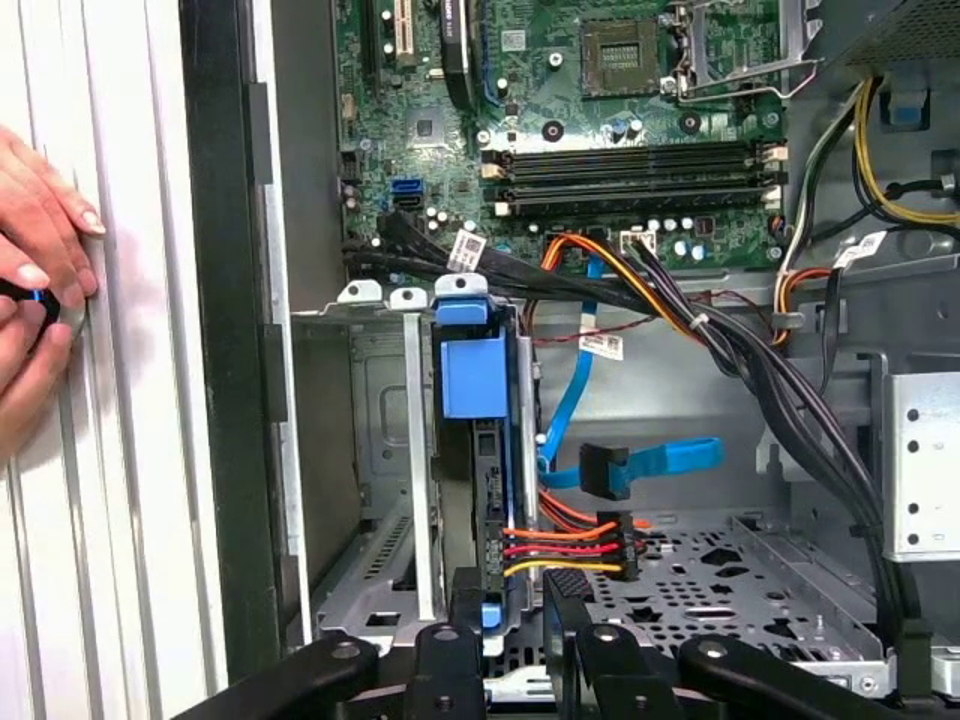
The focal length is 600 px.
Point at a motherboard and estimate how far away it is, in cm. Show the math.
Location: (518, 123)
Edges: (339, 135), (783, 135)
Span in the image = 783 - 339 = 444 px
Real span ≈ 24.6 cm
Distance = focal length * real span / span in the image = 600 * 24.6 / 444 = 33.2 cm
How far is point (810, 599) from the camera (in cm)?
24.5
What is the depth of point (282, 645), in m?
0.194
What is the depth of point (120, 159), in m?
0.366
